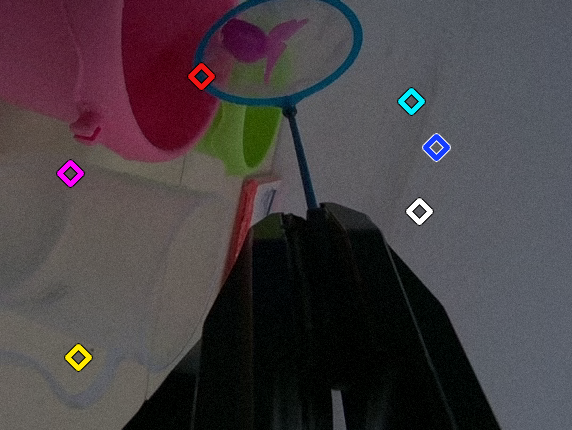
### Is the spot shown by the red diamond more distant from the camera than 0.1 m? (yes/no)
Yes

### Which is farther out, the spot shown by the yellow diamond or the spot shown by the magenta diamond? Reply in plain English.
The spot shown by the yellow diamond is further.

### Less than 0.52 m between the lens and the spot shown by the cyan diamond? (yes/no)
No

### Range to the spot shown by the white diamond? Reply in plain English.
Close to 0.743 m.

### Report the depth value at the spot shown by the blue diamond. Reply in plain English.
0.723 m.

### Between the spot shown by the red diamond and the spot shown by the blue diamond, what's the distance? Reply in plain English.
0.632 m or so.

